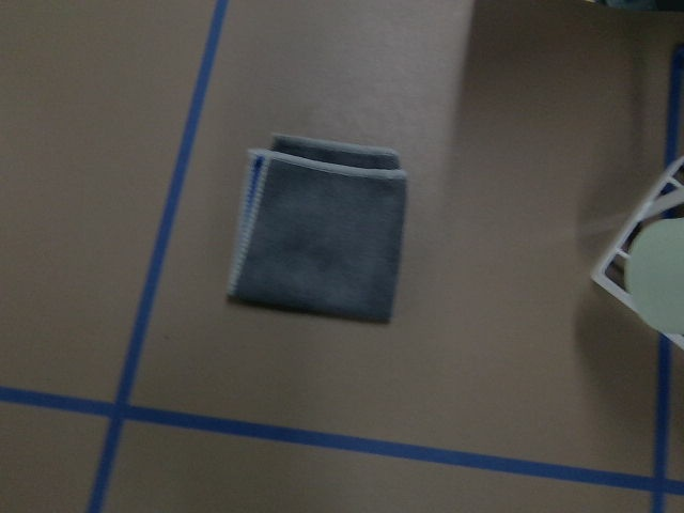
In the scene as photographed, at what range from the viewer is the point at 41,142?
1.289ft

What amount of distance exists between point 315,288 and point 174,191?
136mm

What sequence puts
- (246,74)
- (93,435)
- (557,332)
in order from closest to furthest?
(93,435) → (557,332) → (246,74)

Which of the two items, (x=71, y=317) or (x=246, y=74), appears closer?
(x=71, y=317)

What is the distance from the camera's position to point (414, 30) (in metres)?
0.427

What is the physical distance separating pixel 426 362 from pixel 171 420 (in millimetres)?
192

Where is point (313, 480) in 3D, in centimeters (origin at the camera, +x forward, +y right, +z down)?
(35.4, -2.1, 16.2)

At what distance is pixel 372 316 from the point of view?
37.1cm

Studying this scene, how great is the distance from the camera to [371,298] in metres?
0.370

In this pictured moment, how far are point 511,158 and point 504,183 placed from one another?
0.88 inches

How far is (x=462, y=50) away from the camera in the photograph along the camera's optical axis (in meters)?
0.426

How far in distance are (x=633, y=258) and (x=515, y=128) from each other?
0.147m

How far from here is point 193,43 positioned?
0.416 metres

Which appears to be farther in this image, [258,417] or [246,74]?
[246,74]

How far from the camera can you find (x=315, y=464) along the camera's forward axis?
1.168 feet

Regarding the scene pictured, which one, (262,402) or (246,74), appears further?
(246,74)

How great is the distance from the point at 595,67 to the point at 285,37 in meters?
0.269

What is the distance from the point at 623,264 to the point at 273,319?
27.9cm

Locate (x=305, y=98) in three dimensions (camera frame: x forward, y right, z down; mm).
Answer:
(410, -32, -130)

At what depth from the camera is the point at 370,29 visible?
1.397ft

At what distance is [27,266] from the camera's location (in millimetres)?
374

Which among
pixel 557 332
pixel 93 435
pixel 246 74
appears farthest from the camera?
pixel 246 74

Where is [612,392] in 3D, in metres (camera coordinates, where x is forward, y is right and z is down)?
(0.375, 0.205, 0.105)
